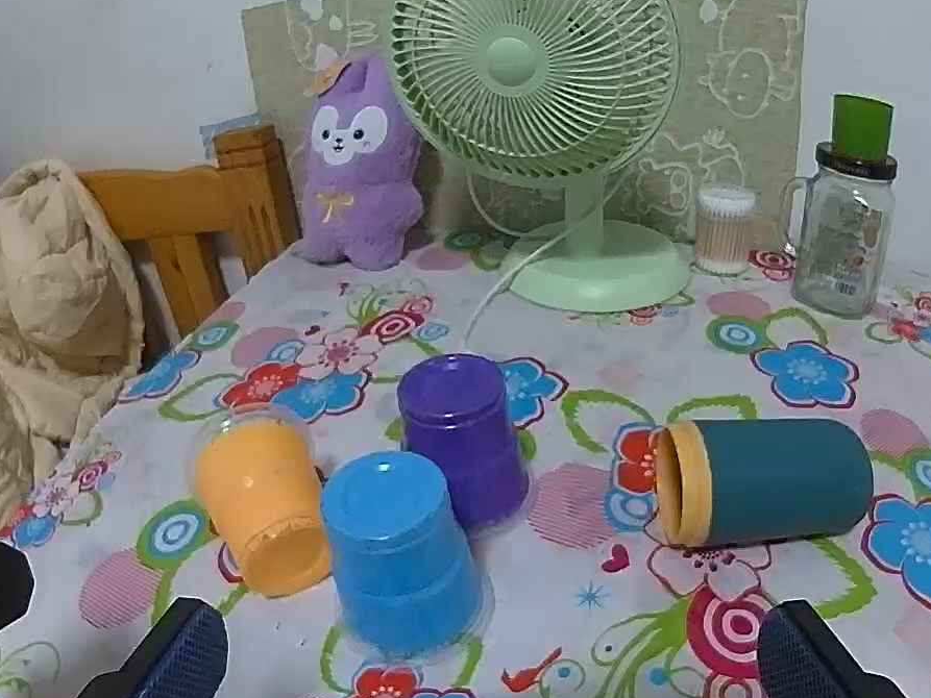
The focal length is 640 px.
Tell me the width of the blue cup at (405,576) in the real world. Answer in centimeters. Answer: 5.8 cm
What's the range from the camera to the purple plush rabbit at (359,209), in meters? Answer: 0.597 m
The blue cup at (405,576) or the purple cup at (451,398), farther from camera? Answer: The purple cup
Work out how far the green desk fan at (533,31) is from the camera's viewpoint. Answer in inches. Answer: 14.3 in
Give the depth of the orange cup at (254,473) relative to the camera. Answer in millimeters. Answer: 303 mm
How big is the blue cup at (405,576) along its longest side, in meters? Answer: 0.093 m
